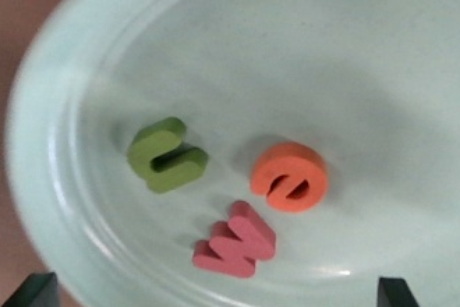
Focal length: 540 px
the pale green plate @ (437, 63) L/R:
right
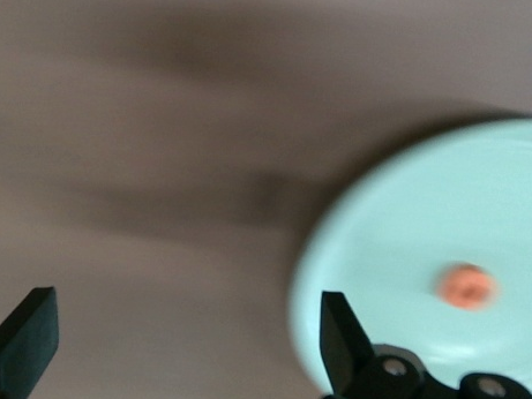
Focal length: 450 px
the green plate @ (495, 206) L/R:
right
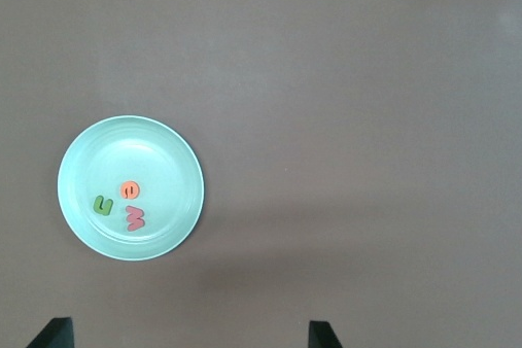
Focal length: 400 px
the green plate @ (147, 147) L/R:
left
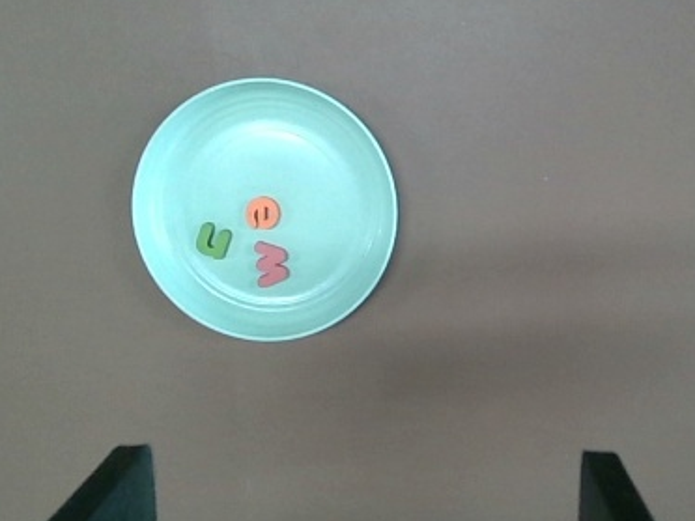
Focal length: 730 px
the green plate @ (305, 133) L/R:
left
